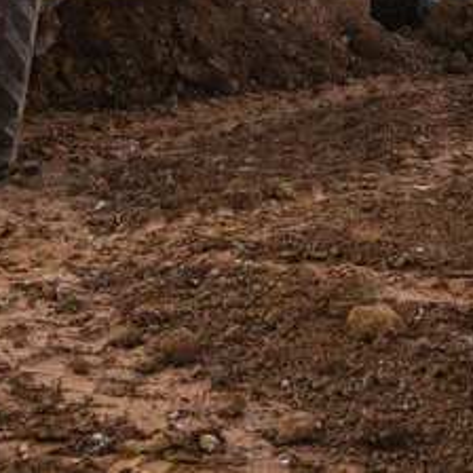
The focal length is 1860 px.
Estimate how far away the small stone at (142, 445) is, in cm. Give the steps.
Opposite edges: (121, 450), (171, 440)
True size ≈ 13.9 cm
Size in pixels = √((171 − 121)² + (450 − 440)²) = 51 px
Distance from the camera = focal length × true size ÷ size in pixels = 1860 × 13.9 ÷ 51 = 506.9 cm
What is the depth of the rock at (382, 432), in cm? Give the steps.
Opposite edges: (354, 429), (409, 429)
True size ≈ 14.8 cm
Size in pixels = 409 − 354 = 55 px
Distance from the camera = focal length × true size ÷ size in pixels = 1860 × 14.8 ÷ 55 = 500.5 cm
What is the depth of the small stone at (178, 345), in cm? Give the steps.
Opposite edges: (154, 347), (201, 347)
True size ≈ 14.4 cm
Size in pixels = 201 − 154 = 47 px
Distance from the camera = focal length × true size ÷ size in pixels = 1860 × 14.4 ÷ 47 = 569.9 cm
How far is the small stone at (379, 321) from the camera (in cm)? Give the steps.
Opposite edges: (346, 325), (403, 319)
True size ≈ 17.4 cm
Size in pixels = √((403 − 346)² + (325 − 319)²) = 57 px
Distance from the camera = focal length × true size ÷ size in pixels = 1860 × 17.4 ÷ 57 = 567.8 cm
